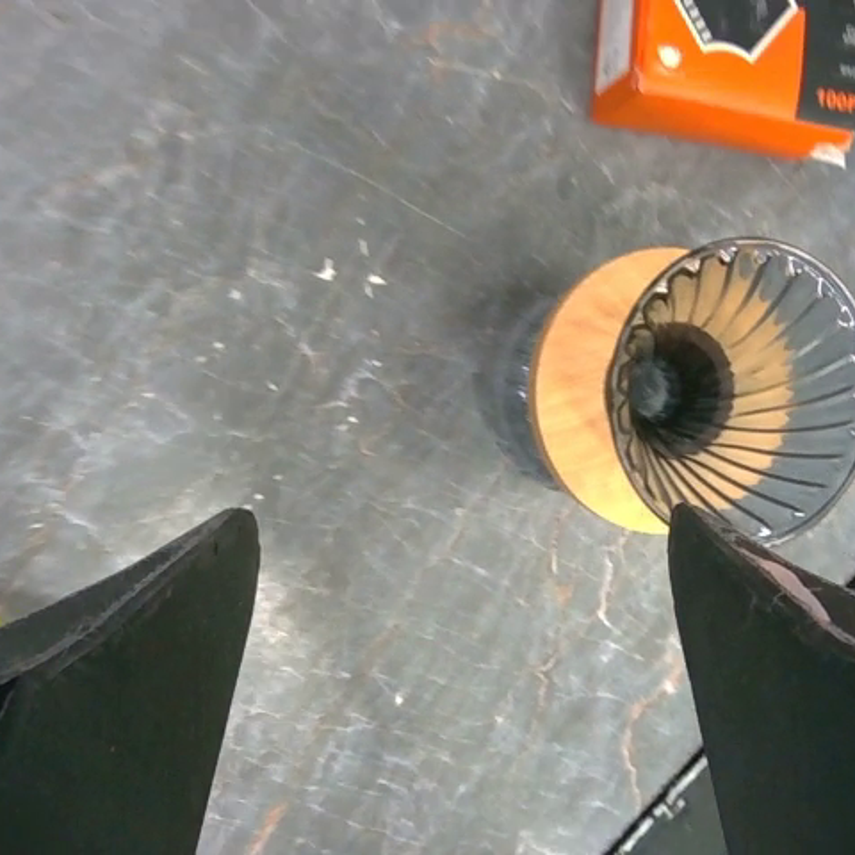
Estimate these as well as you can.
jaw tip to the orange box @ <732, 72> distance (cm) = 32.8
the tan disc @ <581, 333> distance along gripper axis (cm) = 14.8
left/right shift for the tan disc @ <581, 333> (cm) = 4.8 to the right
